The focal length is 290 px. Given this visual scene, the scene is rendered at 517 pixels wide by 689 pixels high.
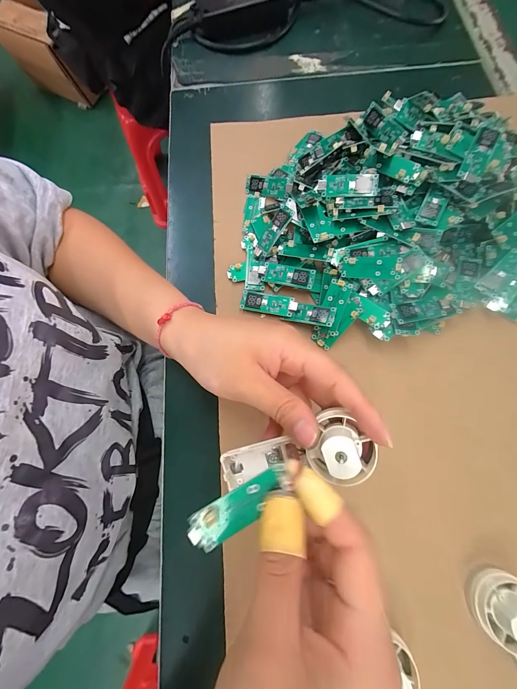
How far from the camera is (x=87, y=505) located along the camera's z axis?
196mm

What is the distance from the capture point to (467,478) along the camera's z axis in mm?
241

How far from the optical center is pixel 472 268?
26.2cm

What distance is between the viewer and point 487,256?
259 millimetres

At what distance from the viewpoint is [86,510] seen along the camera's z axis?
0.20m

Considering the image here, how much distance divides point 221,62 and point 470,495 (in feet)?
1.75

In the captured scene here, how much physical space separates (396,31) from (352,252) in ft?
1.16

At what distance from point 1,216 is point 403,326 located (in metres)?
0.32

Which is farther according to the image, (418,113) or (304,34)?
(304,34)

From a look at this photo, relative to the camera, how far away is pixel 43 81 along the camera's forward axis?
3.706 feet

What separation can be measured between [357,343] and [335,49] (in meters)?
0.38

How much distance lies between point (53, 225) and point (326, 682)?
1.042ft

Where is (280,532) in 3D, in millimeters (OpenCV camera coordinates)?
(10, 80, 135)

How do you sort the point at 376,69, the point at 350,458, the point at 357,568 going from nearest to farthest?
1. the point at 357,568
2. the point at 350,458
3. the point at 376,69

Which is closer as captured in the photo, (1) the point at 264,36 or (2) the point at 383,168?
(2) the point at 383,168

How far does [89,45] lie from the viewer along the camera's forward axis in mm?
545

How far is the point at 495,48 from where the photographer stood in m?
0.34

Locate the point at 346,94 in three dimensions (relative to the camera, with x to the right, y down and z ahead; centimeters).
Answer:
(11.4, -32.3, 34.3)

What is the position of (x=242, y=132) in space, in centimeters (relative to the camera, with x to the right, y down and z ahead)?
(-1.9, -26.0, 32.9)

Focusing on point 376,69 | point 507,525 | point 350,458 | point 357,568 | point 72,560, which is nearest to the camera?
point 357,568

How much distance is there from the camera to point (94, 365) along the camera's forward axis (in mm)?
211

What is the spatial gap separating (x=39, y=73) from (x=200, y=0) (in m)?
1.31

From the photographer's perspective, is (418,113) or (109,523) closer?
(109,523)
